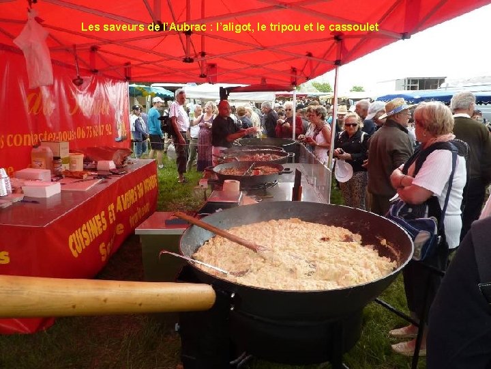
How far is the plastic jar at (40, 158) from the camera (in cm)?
416.4
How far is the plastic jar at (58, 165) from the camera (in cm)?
419.9
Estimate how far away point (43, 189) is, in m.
3.297
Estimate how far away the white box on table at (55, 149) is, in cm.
427.3
